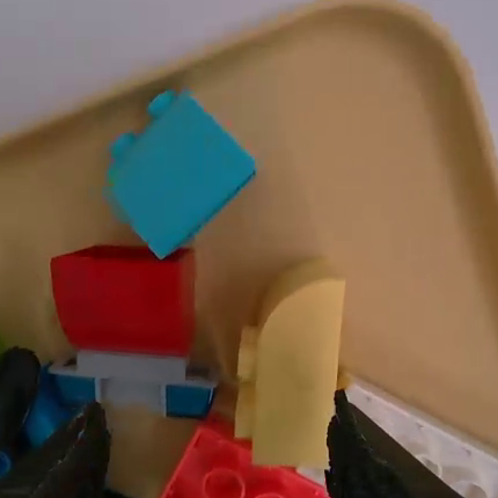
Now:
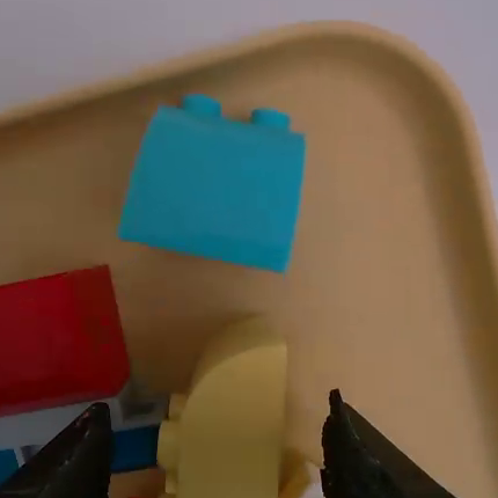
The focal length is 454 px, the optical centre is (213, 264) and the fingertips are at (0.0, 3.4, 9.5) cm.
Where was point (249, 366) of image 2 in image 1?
[309, 299]
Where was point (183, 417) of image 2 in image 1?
[258, 343]
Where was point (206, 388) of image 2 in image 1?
[274, 320]
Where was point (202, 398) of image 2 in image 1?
[271, 328]
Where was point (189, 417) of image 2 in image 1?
[262, 344]
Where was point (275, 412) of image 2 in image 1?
[333, 338]
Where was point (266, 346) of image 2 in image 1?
[324, 281]
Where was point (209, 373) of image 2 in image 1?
[275, 308]
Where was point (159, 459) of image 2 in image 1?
[240, 374]
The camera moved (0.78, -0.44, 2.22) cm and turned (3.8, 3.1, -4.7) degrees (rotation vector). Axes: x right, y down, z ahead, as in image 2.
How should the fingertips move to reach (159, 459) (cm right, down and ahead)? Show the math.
Same point in image 1: (240, 374)
Lens distortion: small
With the camera's turn undone = (240, 374) rotated by (-3.8, -3.1, 4.7) degrees = (205, 407)
Parallax in y = 407 − 459 = -52 px
Pixels from centre = 407 − 264 = 143 px
Depth = (focal length × move down − pixels from centre × move ahead) / parallax = (454 × (-0.44) − 143 × 2.22) / (-52) = (-199.76 − 317.46) / (-52) = -517.22 / (-52) = 9.9 cm
Right of the camera = (x − centre x) × depth / focal length = (159 − 213) × 9.9 / 454 = -1.2 cm
Down from the camera = (y − centre y) × depth / focal length = (459 − 264) × 9.9 / 454 = 4.3 cm
Offset = (right, down, depth) − fingertips = (-1.2, 4.3, 9.9) − (0.0, 3.4, 9.5) = (-1.2, 0.9, 0.4) cm
If I closed now, would that point be between the fingertips? yes
